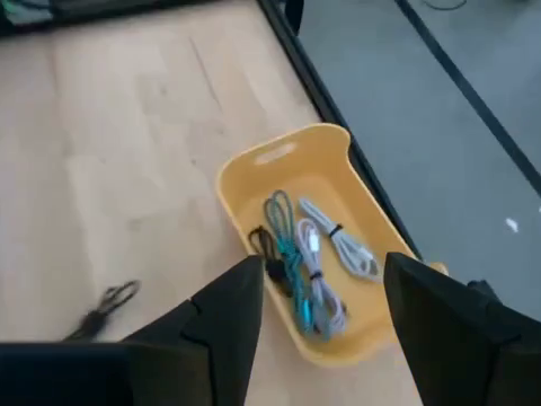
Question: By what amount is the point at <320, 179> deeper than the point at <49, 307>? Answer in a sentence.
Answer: How much farther the point at <320, 179> is than the point at <49, 307> from the camera: 0.066 m.

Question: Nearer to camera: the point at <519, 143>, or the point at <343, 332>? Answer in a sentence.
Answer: Between the point at <519, 143> and the point at <343, 332>, the one closer to the camera is the point at <343, 332>.

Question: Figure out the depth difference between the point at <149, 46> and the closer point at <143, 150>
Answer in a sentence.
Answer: Depth-wise, the point at <149, 46> exceeds the point at <143, 150> by 0.069 m.

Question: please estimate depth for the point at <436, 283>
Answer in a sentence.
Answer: The range from the camera to the point at <436, 283> is 0.080 m.

